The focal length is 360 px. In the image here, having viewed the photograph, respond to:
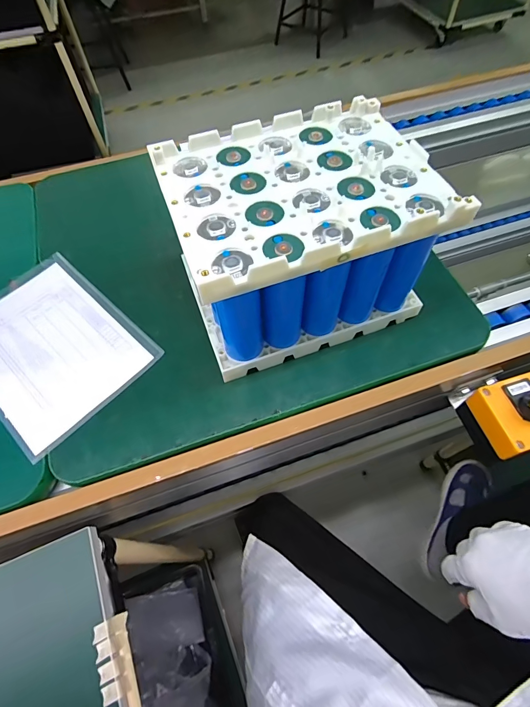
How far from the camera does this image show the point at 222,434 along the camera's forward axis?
0.366 m

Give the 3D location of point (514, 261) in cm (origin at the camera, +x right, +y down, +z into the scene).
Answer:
(114.0, -42.2, 166.3)

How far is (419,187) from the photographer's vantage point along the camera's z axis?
31.8 centimetres

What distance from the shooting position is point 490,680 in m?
0.346

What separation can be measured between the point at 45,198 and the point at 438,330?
58.8 cm

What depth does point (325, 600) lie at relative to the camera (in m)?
0.411

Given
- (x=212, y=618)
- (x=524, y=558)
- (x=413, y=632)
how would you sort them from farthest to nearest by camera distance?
(x=212, y=618) → (x=413, y=632) → (x=524, y=558)

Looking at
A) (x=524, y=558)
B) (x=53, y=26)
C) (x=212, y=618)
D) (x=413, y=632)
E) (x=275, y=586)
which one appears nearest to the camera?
(x=524, y=558)

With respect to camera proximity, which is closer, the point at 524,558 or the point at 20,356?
the point at 524,558

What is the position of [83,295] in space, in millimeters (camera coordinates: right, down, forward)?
(-227, -72, 454)

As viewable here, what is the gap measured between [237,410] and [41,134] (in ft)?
6.341

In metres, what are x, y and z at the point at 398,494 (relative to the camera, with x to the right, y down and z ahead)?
(0.405, 0.429, 1.107)

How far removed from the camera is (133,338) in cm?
42.2

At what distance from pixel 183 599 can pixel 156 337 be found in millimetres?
685

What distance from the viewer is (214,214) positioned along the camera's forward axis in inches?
12.06

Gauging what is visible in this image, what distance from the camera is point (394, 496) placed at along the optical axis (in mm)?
1107

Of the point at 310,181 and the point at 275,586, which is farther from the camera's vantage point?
the point at 275,586

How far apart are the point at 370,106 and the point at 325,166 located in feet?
0.316

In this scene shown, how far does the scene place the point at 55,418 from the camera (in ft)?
1.235

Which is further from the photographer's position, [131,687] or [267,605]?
[267,605]

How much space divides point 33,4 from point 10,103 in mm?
441

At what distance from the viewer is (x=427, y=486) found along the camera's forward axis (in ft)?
3.616

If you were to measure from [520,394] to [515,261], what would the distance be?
1632 millimetres
